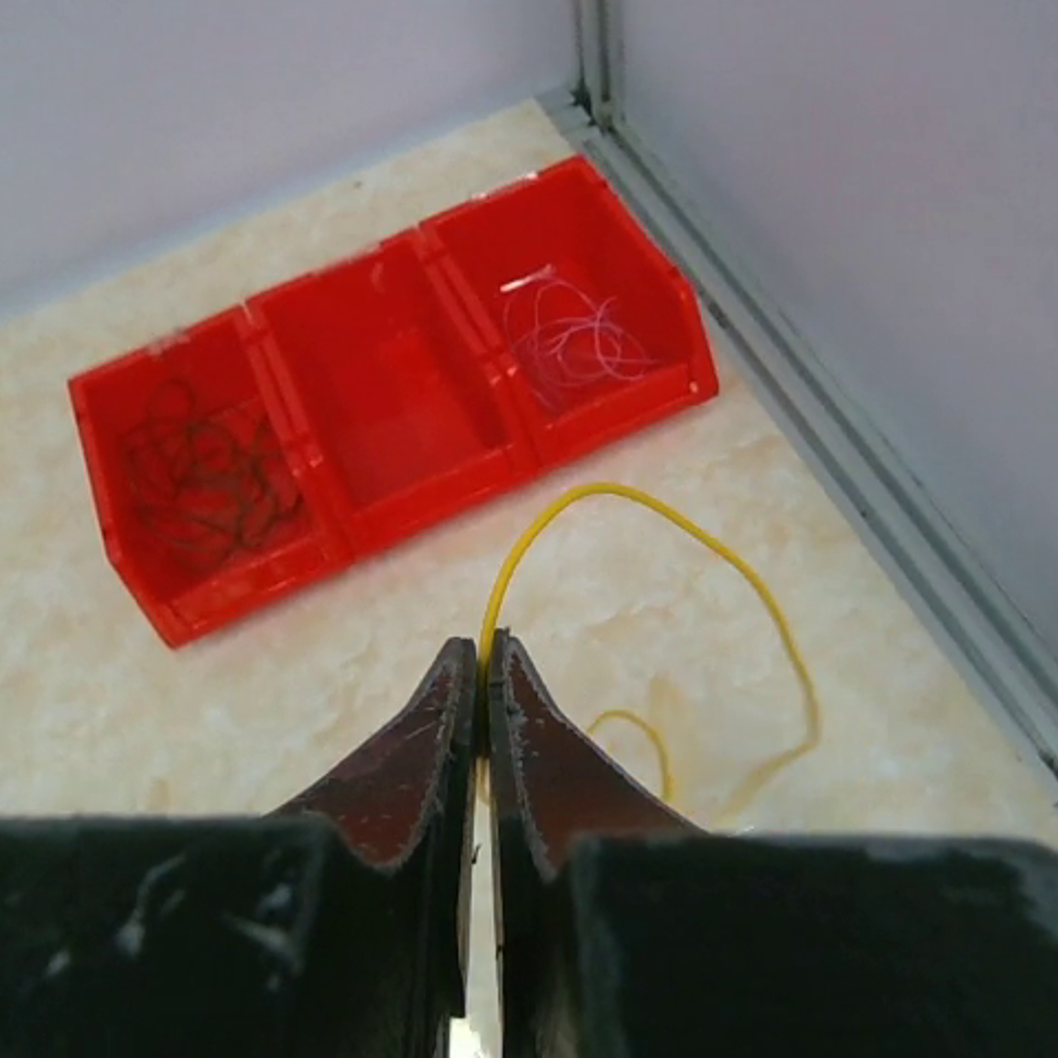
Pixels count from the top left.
What is the longest dimension of the red tray at (426, 384)?
a. 58 cm
b. 36 cm
Answer:
b
The red tray at (426, 384) is how far from the camera?
a. 59 cm
b. 532 cm
c. 123 cm
d. 256 cm
Answer:
a
